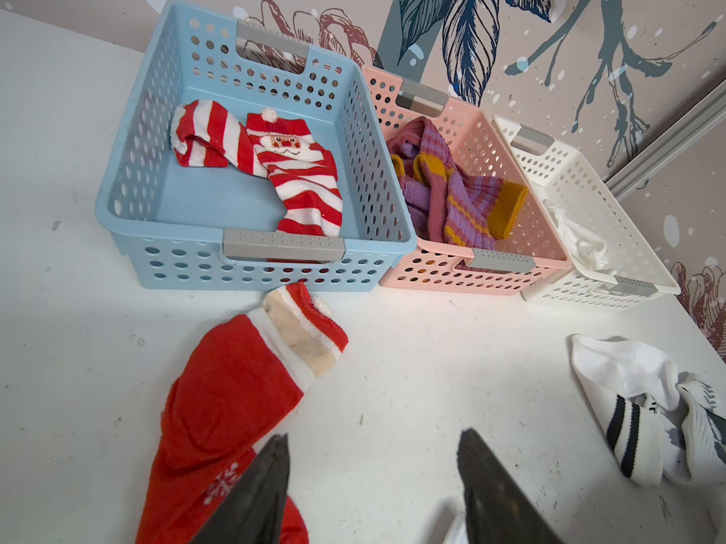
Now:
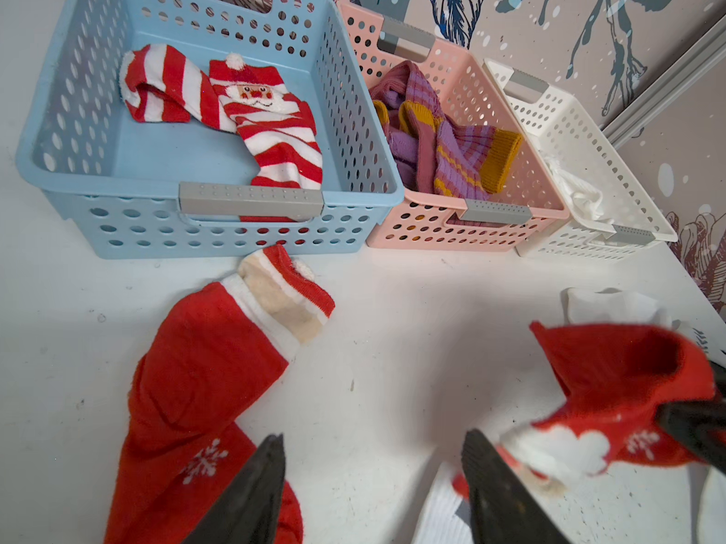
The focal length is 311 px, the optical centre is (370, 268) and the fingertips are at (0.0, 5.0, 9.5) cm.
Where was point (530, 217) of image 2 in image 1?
[533, 266]
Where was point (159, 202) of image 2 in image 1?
[204, 244]
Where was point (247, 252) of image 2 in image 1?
[271, 288]
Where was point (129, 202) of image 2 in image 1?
[179, 243]
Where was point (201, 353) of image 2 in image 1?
[227, 380]
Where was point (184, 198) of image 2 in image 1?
[227, 243]
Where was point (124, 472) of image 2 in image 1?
[153, 488]
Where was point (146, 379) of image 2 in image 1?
[178, 401]
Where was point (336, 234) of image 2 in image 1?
[353, 274]
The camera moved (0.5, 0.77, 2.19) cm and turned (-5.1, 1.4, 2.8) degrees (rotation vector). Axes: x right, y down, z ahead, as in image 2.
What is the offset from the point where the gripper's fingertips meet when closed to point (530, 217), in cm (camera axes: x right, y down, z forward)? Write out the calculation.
Match in image 1: (533, 266)
Lens distortion: small, but non-square pixels can throw off triangulation
Depth ≈ 28.9 cm
Right of the camera ≈ 14.9 cm
Down from the camera ≈ -4.5 cm
From the fingertips = (right, down, depth) - fingertips = (14.9, -4.5, 28.9) - (0.0, 5.0, 9.5) = (14.9, -9.5, 19.4) cm
Is that point where the fingertips would close? no
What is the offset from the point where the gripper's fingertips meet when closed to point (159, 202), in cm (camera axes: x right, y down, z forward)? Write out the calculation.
Match in image 1: (204, 244)
Lens distortion: small
Without the rotation = (204, 244) rotated by (5.1, -1.4, -2.8) degrees = (191, 224)
Parallax in x = 191 - 159 = 32 px
Pixels from centre = 191 - 370 = -179 px
Depth = (focal length · move right - pixels from centre · move ahead) / parallax = (311 · 0.5 - (-179) · 2.19) / 32 = (155.5 - (-392.01)) / 32 = 547.51 / 32 = 17.1 cm
Right of the camera ≈ -11.6 cm
Down from the camera ≈ -3.4 cm
From the fingertips = (right, down, depth) - fingertips = (-11.6, -3.4, 17.1) - (0.0, 5.0, 9.5) = (-11.6, -8.4, 7.6) cm
Is that point where the fingertips would close? no
